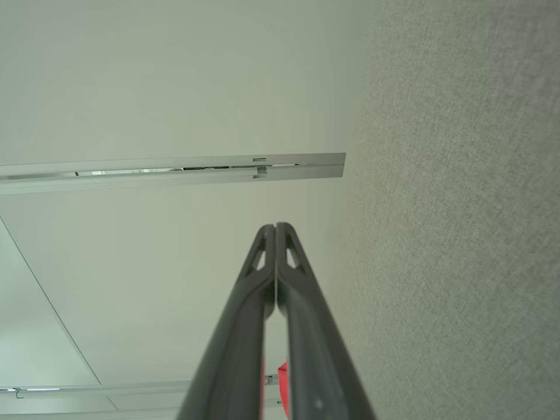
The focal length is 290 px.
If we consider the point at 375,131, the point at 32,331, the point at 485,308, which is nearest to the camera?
the point at 485,308

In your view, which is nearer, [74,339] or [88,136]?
[88,136]

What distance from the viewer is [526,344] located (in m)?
0.144

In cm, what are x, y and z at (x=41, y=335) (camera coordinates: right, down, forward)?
(-87.3, 46.2, 98.6)

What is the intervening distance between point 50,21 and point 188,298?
85.5cm

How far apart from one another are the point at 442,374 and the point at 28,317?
49.40 inches

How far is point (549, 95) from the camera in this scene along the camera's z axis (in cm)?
12.8

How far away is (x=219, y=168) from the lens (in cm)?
77.9

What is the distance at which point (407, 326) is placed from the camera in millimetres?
246

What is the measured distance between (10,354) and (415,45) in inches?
61.48

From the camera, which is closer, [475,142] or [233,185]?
[475,142]

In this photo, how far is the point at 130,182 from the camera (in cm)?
73.1

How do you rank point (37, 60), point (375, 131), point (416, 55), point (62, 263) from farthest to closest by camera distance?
point (62, 263) > point (37, 60) > point (375, 131) > point (416, 55)

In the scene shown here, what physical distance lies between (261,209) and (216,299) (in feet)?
1.314

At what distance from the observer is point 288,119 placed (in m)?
0.727

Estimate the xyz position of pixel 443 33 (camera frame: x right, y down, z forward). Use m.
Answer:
(0.109, -0.118, 0.193)

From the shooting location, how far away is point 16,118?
662mm

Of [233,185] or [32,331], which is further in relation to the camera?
[32,331]

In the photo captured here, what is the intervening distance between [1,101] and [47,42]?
202mm

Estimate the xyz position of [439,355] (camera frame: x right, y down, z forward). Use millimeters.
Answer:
(113, 104, 208)

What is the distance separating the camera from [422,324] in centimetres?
22.6

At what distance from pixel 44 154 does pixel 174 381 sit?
1038 mm

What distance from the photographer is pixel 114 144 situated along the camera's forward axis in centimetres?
71.9
